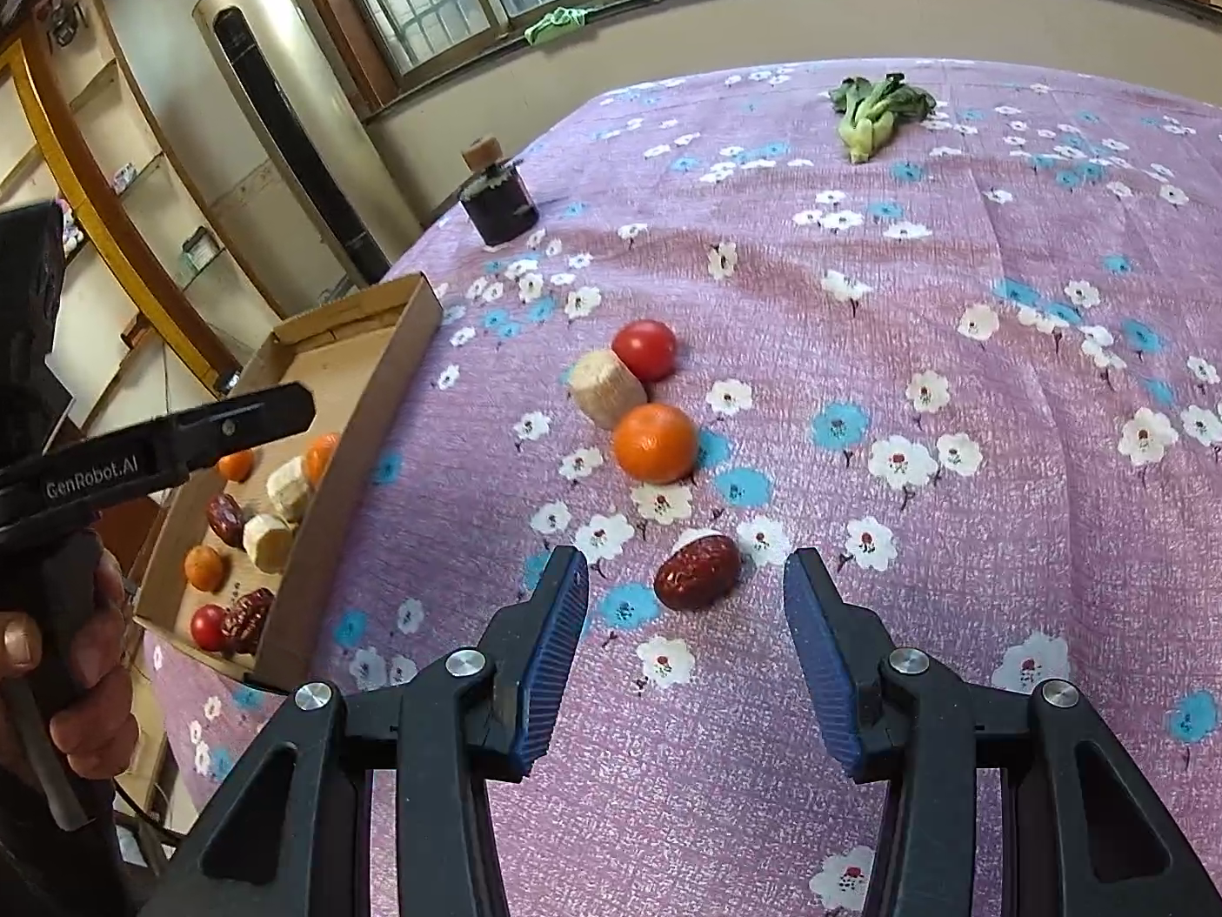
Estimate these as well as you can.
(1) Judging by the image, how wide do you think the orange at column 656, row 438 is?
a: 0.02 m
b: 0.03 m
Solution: b
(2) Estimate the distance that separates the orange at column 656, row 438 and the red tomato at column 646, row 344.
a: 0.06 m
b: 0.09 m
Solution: a
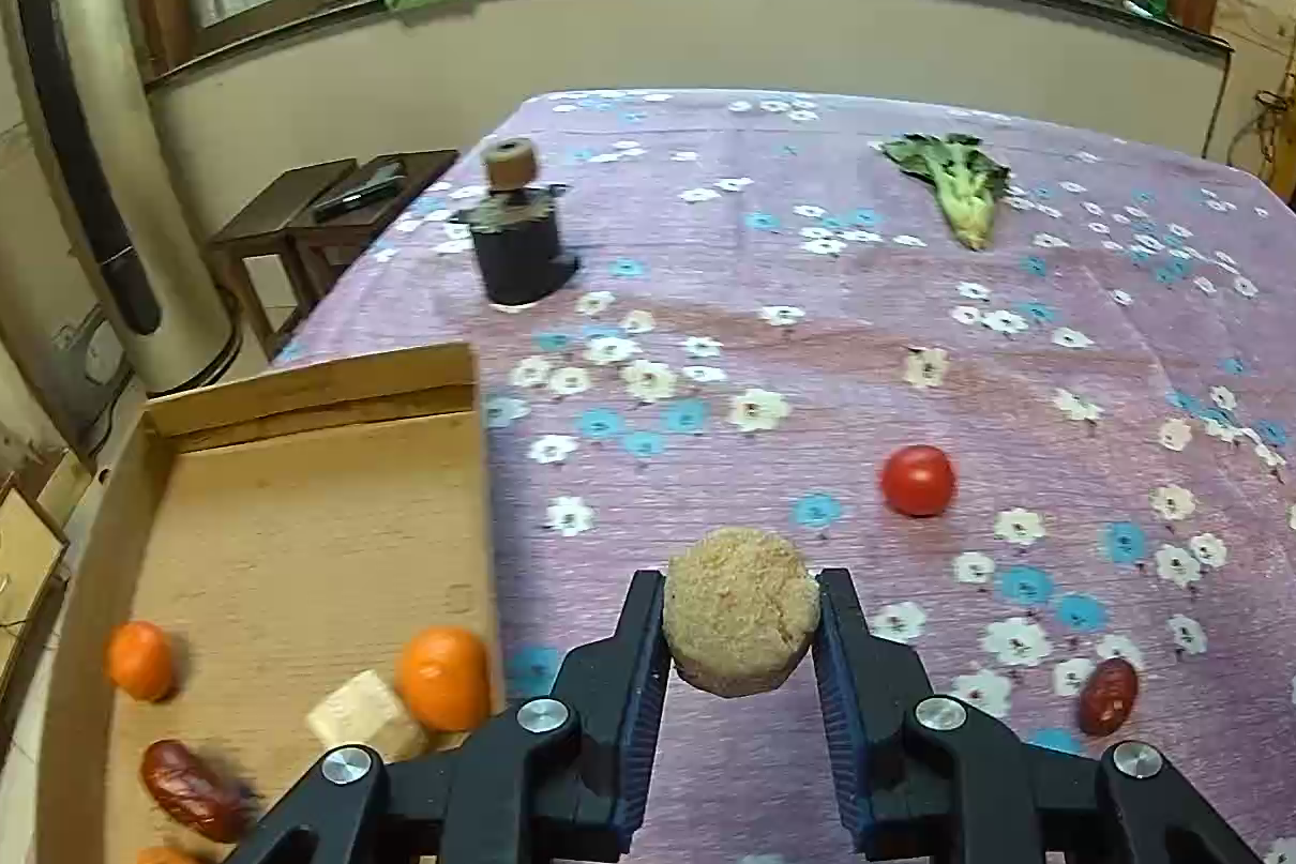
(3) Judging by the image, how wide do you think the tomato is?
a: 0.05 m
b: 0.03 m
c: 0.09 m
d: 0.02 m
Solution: b
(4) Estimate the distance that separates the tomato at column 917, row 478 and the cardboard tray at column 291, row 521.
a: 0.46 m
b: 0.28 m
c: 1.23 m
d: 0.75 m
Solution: b
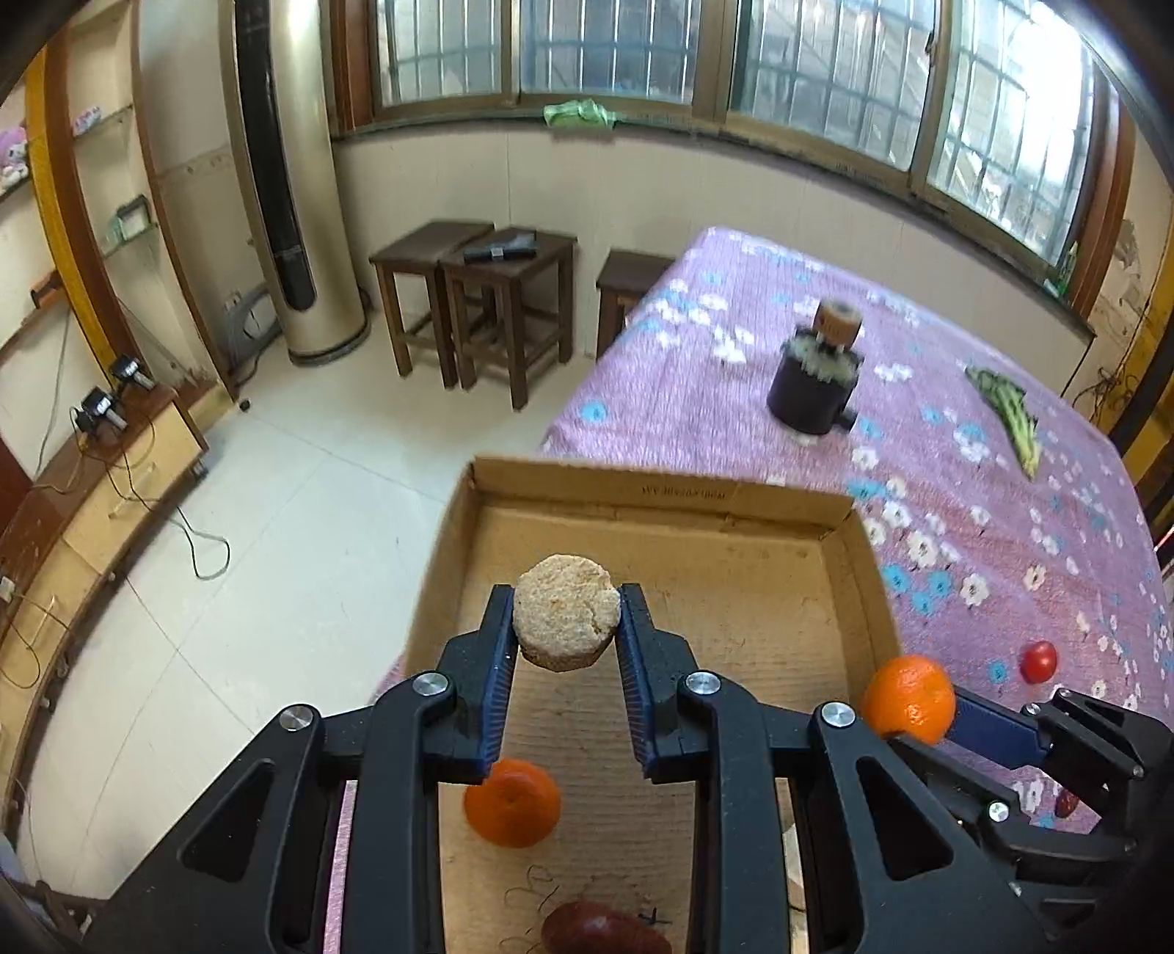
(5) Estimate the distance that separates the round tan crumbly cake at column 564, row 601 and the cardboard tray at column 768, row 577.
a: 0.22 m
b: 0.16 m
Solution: b
